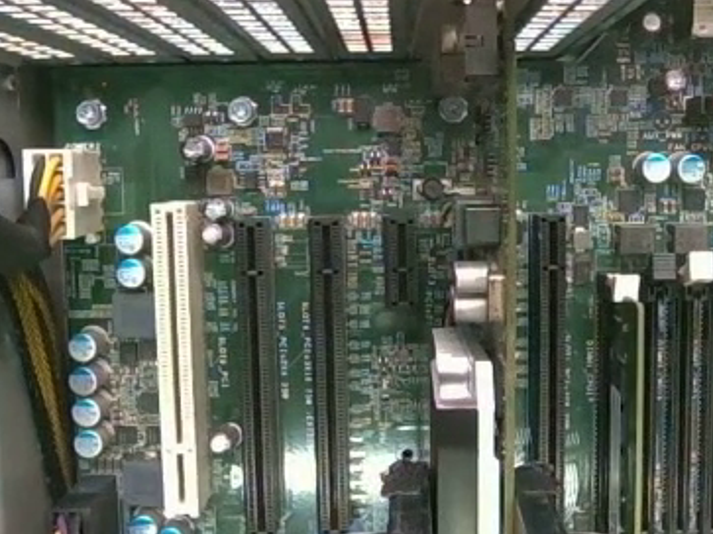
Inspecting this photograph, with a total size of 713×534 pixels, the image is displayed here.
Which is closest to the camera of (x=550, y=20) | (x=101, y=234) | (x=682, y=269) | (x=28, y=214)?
(x=550, y=20)

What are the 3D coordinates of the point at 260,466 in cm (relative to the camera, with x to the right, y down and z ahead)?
(-2.7, 5.7, 22.7)

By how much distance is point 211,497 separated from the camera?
230mm

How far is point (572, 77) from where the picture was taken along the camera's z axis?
210mm

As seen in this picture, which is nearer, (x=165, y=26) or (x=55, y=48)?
(x=165, y=26)

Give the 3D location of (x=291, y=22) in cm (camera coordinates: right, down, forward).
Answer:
(-1.3, -5.1, 16.1)

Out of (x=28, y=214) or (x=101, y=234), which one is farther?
(x=101, y=234)

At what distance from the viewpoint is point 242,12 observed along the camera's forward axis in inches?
5.90

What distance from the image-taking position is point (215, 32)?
0.562 ft

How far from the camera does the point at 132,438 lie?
22.9cm

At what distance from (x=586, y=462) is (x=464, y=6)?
0.461ft

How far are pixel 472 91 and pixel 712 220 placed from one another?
0.078 metres

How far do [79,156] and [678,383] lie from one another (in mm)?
175

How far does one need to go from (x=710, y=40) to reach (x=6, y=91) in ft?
0.623

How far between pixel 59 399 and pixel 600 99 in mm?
172

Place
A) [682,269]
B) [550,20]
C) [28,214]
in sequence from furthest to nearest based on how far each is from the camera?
1. [682,269]
2. [28,214]
3. [550,20]

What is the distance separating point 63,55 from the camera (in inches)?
7.90

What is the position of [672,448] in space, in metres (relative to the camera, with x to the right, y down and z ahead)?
(0.092, 0.053, 0.219)

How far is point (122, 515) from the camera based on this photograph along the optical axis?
22.9 centimetres

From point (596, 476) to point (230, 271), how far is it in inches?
4.75

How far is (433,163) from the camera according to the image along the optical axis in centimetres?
21.5

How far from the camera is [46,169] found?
0.643ft
